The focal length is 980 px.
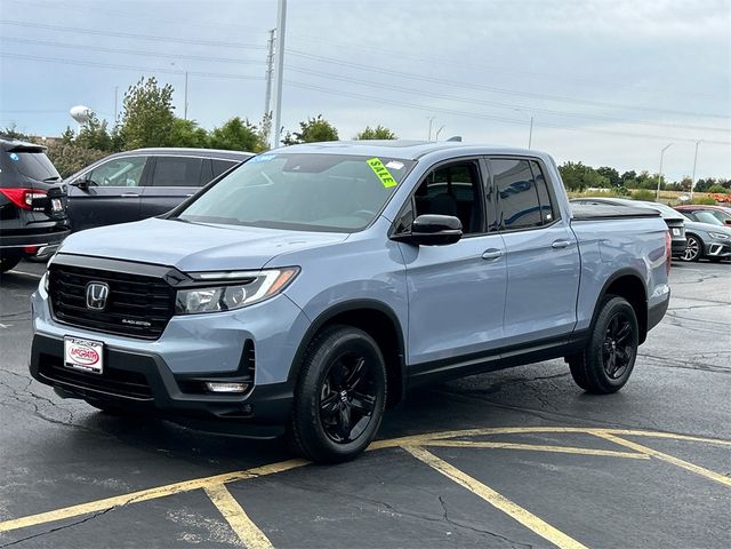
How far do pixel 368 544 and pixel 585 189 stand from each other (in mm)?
70725

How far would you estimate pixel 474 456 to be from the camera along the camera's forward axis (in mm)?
5961

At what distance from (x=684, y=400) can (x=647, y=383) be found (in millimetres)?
650

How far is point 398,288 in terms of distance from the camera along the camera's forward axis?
5.82m

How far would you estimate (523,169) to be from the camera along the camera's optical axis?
735 cm

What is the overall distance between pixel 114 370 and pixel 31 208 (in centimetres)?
739

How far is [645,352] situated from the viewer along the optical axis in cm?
1048

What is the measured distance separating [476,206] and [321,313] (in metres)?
1.90

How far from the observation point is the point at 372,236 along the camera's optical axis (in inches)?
229

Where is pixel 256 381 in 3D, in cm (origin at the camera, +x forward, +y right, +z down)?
(508, -57, 56)

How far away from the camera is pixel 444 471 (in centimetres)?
559

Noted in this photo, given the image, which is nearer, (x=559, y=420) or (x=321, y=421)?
(x=321, y=421)

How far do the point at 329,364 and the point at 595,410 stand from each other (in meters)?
2.98

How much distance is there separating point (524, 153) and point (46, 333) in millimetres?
3754

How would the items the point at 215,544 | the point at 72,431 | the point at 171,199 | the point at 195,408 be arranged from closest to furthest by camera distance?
1. the point at 215,544
2. the point at 195,408
3. the point at 72,431
4. the point at 171,199

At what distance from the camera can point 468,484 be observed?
17.7ft

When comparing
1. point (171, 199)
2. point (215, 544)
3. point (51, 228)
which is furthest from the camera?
point (171, 199)

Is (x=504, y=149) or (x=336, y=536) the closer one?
(x=336, y=536)

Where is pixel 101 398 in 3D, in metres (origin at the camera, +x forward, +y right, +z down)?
(5.34, -1.44, 0.68)

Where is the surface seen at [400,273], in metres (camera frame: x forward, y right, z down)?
(5.85, 0.21, 0.00)

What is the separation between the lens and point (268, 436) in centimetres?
525

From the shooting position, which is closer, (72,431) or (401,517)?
(401,517)

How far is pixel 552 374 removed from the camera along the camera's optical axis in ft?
29.2
